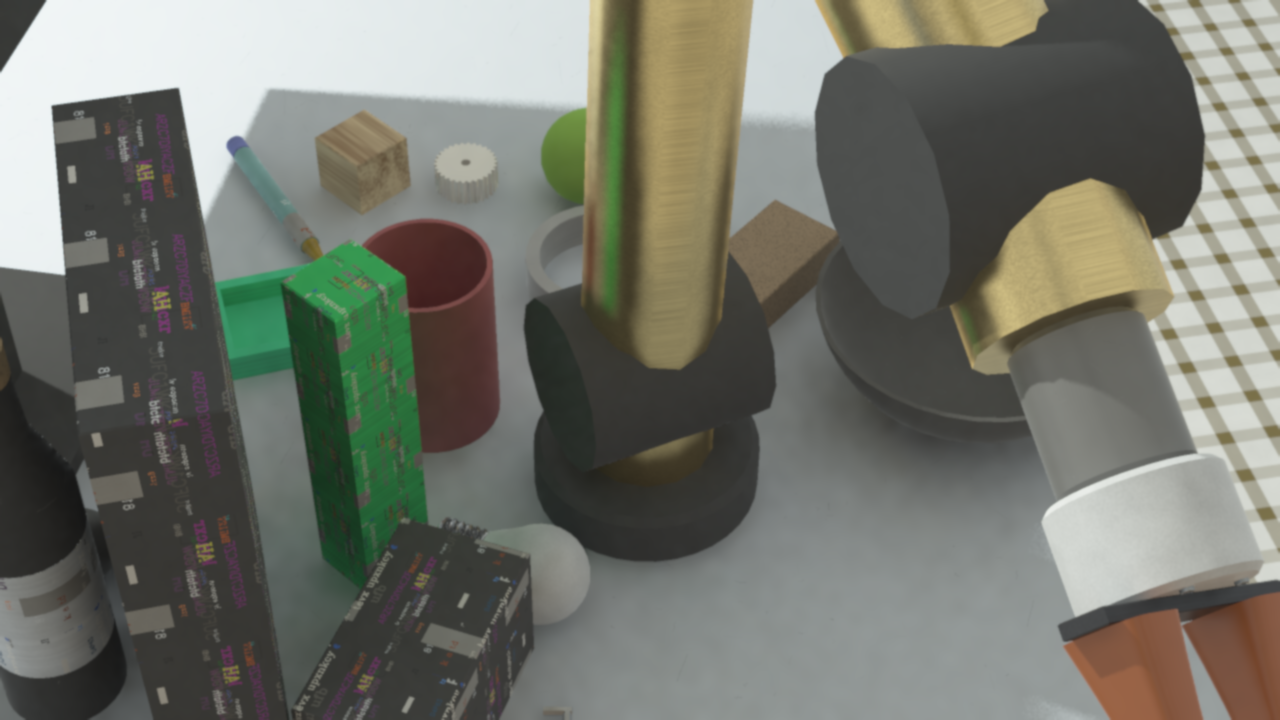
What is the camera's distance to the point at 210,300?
2.740 ft

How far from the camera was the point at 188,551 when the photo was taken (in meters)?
0.842

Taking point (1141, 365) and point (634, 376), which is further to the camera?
point (634, 376)

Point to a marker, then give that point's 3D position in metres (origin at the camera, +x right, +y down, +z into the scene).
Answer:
[274,197], at (-0.226, -0.101, 1.290)

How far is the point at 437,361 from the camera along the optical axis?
43.56 inches

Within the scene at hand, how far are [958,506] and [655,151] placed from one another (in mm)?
319

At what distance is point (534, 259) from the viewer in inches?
48.58

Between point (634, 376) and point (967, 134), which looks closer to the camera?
point (967, 134)

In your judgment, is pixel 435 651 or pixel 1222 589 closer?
pixel 1222 589

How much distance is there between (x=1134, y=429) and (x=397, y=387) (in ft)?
1.415

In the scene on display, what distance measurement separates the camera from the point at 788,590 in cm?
108.9

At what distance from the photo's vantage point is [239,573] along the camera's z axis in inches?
33.79

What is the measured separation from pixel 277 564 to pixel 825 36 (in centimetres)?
56.9

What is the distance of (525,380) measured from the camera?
119.7 cm

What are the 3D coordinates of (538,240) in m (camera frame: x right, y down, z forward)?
(-0.061, -0.071, 1.246)

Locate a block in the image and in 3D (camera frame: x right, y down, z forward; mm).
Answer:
(363, 161), at (-169, -121, 1272)

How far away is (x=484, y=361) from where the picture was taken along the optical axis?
44.48 inches

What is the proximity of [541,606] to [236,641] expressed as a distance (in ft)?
0.643

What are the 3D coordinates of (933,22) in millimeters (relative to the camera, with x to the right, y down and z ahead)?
(98, -113, 698)
